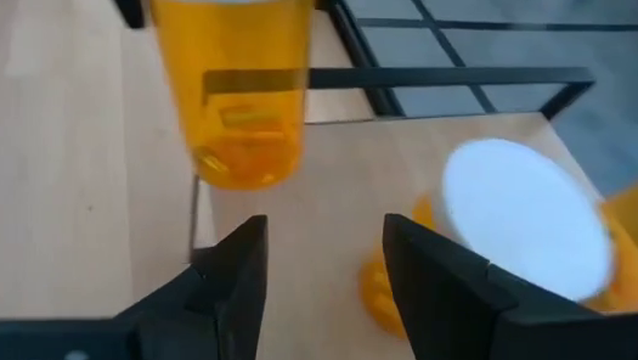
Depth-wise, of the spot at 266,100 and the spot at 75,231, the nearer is the spot at 266,100.
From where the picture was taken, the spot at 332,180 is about 17.0 cm away.
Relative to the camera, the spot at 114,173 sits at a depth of 29.5 cm.
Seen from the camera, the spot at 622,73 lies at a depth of 234.1 cm.
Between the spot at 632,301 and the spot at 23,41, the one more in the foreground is the spot at 632,301.
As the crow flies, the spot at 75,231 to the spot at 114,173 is 5.3 cm.
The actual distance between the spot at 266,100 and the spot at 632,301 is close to 16.1 cm.
